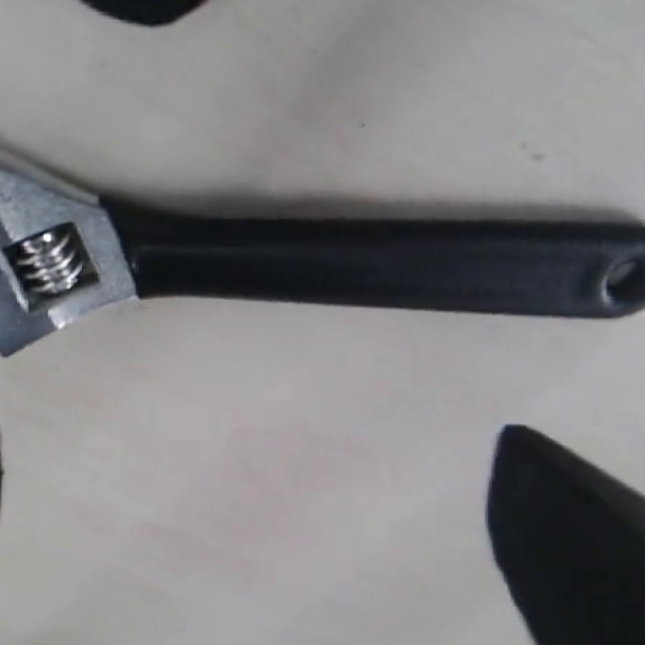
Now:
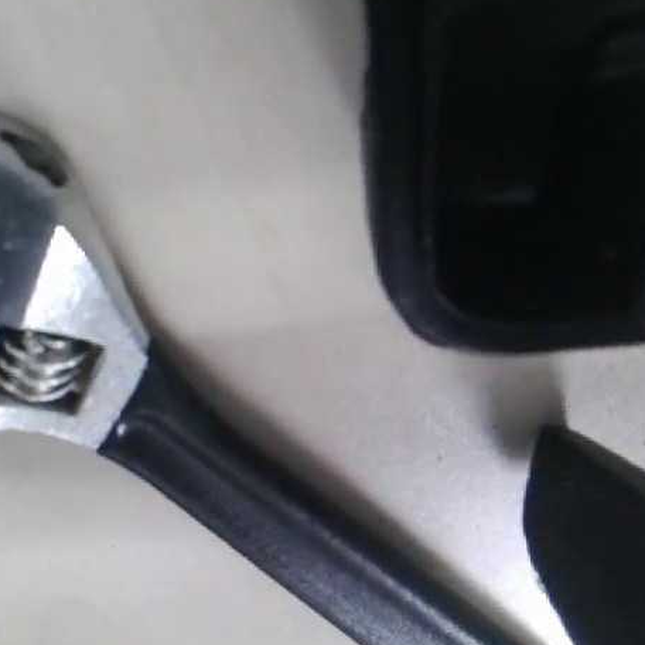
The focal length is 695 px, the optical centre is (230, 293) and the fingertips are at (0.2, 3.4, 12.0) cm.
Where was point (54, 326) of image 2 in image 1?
[32, 227]
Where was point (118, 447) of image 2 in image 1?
[148, 284]
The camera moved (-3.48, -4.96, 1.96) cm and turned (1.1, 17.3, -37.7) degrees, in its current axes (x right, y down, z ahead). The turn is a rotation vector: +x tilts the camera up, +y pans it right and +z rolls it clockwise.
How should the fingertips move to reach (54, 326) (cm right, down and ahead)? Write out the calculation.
In image 1: (32, 227)
Lens distortion: small
With the camera's turn undone = (32, 227) rotated by (-1.1, -17.3, 37.7) degrees = (-113, 39)
Shift in y = 39 − 326 = -287 px
Pixels from centre = 39 − 293 = -254 px
Depth = (focal length × move down − pixels from centre × move ahead) / shift = (695 × (-4.96) − (-254) × 1.96) / (-287) = (-3447.2 − (-497.84)) / (-287) = -2949.36 / (-287) = 10.3 cm
Right of the camera = (x − centre x) × depth / focal length = (54 − 230) × 10.3 / 695 = -2.6 cm
Down from the camera = (y − centre y) × depth / focal length = (326 − 293) × 10.3 / 695 = 0.5 cm
From the fingertips = (right, down, depth) − fingertips = (-2.6, 0.5, 10.3) − (0.2, 3.4, 12.0) = (-2.8, -2.9, -1.7) cm
Between the fingers? no
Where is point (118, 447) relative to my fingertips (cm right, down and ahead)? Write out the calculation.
In image 1: (148, 284)
Lens distortion: small
With the camera's turn undone = (148, 284) rotated by (-1.1, -17.3, 37.7) degrees = (-42, 174)
Shift in y = 174 − 447 = -273 px
Pixels from centre = 174 − 293 = -119 px
Depth = (focal length × move down − pixels from centre × move ahead) / shift = (695 × (-4.96) − (-119) × 1.96) / (-273) = (-3447.2 − (-233.24)) / (-273) = -3213.96 / (-273) = 11.8 cm
Right of the camera = (x − centre x) × depth / focal length = (118 − 230) × 11.8 / 695 = -1.9 cm
Down from the camera = (y − centre y) × depth / focal length = (447 − 293) × 11.8 / 695 = 2.6 cm
From the fingertips = (right, down, depth) − fingertips = (-1.9, 2.6, 11.8) − (0.2, 3.4, 12.0) = (-2.1, -0.8, -0.2) cm
Between the fingers? maybe
